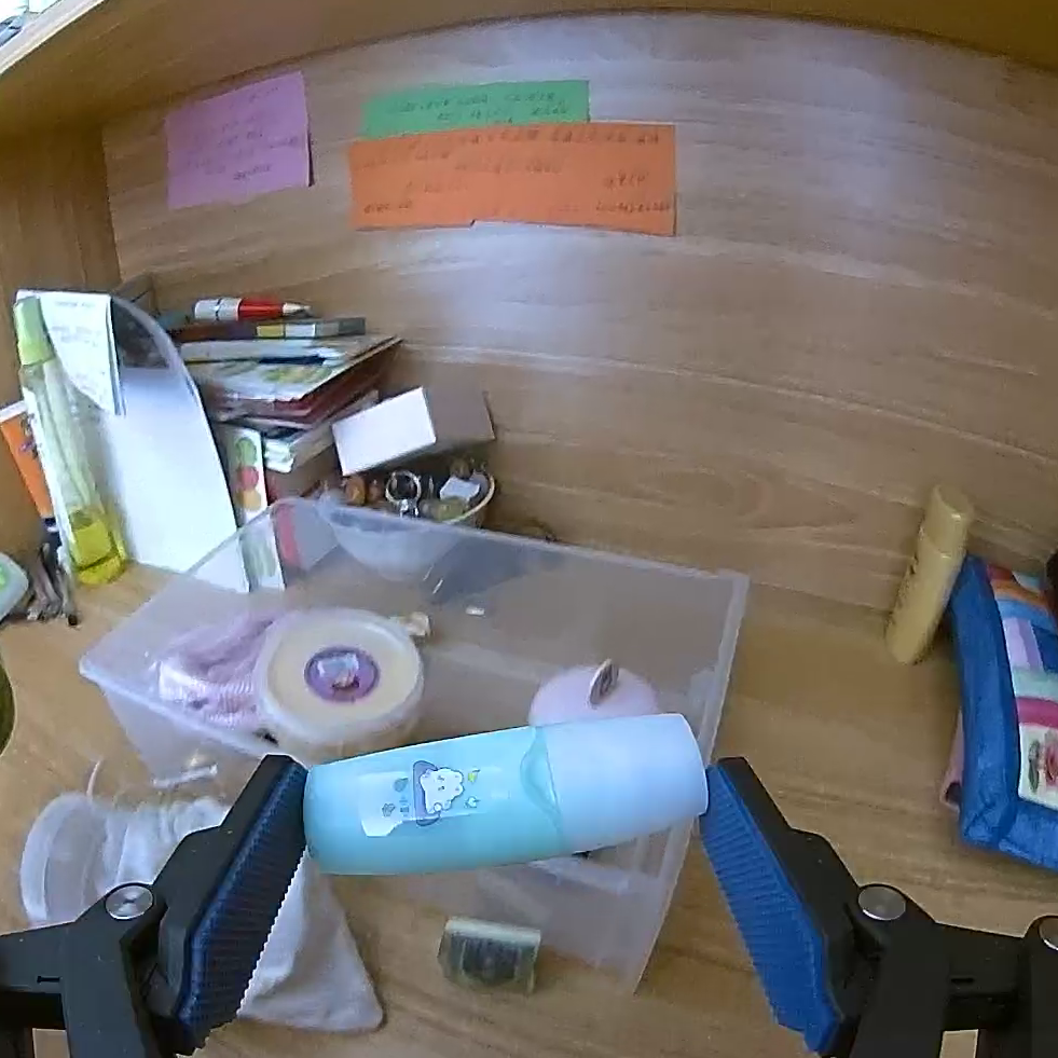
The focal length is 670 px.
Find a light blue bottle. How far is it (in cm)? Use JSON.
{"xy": [502, 802], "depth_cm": 10.5}
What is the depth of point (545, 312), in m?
0.369
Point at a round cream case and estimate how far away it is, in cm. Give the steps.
Position in the image: (338, 684)
Endpoints: (254, 689), (422, 682)
Span in pixels = sqrt((422 - 254)**2 + (689 - 682)**2) = 168 px
Actual span ~ 6.5 cm
Distance = focal length * actual span / span in pixels = 670 * 6.5 / 168 = 25.9 cm
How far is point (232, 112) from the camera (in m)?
0.352
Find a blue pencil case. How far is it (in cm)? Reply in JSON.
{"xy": [1041, 736], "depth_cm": 20.6}
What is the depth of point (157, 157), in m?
0.392
